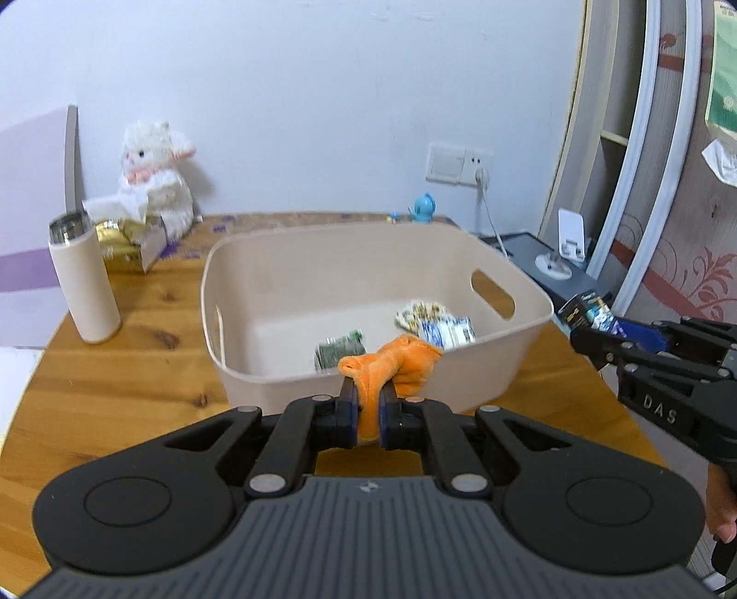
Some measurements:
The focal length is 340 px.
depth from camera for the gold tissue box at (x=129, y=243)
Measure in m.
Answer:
About 0.438 meters
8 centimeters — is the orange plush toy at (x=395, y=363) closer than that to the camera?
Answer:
No
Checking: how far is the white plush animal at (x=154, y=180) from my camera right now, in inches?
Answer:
About 18.9 inches
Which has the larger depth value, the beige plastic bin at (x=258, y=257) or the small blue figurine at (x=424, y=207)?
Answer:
The small blue figurine
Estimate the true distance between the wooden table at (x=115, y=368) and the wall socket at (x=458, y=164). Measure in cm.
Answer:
About 76.2 centimeters
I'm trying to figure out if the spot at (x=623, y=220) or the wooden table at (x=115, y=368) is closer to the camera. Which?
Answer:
The wooden table at (x=115, y=368)
